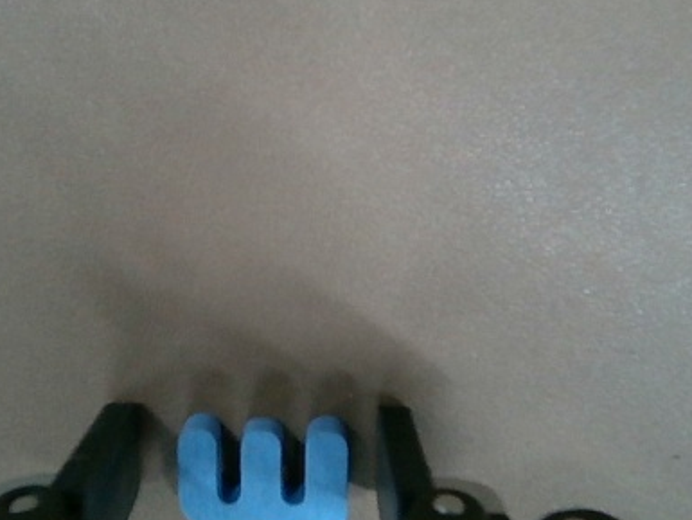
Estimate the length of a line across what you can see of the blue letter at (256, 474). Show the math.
Physical size ≈ 3.6 cm
Edge pixels: (178, 474), (347, 476)
Size in the image = √((347 − 178)² + (476 − 474)²) = 169 px
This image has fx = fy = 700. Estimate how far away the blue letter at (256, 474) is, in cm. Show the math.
Depth = focal length × physical size ÷ size in the image = 700 × 3.6 ÷ 169 = 14.9 cm
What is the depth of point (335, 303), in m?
0.148
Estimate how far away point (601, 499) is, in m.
0.155
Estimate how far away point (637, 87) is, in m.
0.141
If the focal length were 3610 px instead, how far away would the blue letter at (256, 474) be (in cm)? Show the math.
Depth = focal length × physical size ÷ size in the image = 3610 × 3.6 ÷ 169 = 76.9 cm
